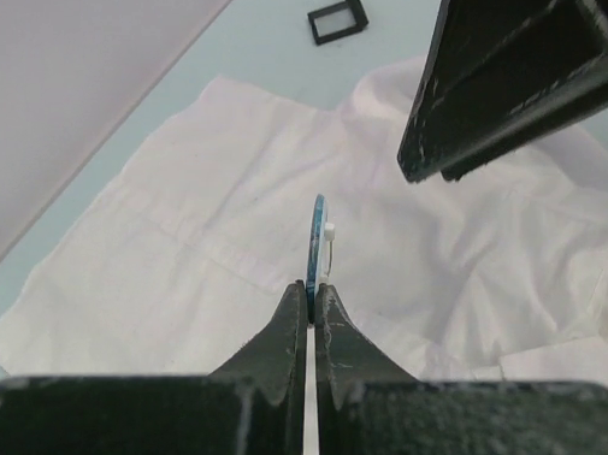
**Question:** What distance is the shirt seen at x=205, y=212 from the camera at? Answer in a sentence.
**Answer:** Looking through the camera, the shirt seen at x=205, y=212 is about 564 millimetres away.

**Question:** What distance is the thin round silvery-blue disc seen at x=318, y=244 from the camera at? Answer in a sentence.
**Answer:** Looking through the camera, the thin round silvery-blue disc seen at x=318, y=244 is about 150 millimetres away.

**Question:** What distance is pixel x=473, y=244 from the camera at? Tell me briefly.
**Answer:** Looking through the camera, pixel x=473, y=244 is about 443 millimetres away.

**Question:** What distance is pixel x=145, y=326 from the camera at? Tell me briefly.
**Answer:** Looking through the camera, pixel x=145, y=326 is about 503 millimetres away.

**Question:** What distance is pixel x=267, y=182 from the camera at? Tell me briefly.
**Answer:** Looking through the camera, pixel x=267, y=182 is about 561 millimetres away.

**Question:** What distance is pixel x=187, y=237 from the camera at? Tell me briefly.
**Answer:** Looking through the camera, pixel x=187, y=237 is about 551 millimetres away.

